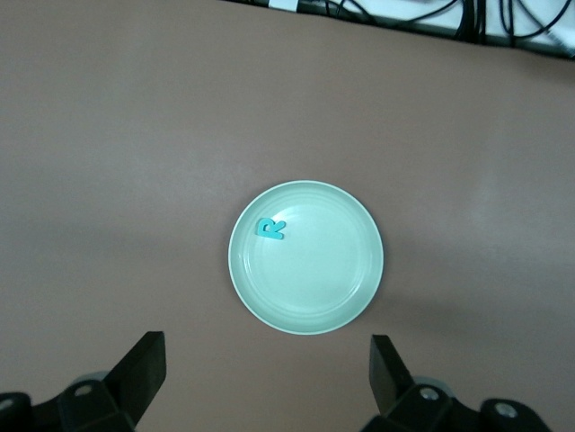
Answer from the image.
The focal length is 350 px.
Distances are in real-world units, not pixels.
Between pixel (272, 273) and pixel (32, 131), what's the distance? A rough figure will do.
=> About 16 inches.
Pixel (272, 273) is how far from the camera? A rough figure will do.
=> Looks like 19 inches.
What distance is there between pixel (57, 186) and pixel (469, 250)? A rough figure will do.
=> They're about 23 inches apart.
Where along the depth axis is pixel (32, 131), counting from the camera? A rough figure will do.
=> The depth is 20 inches.
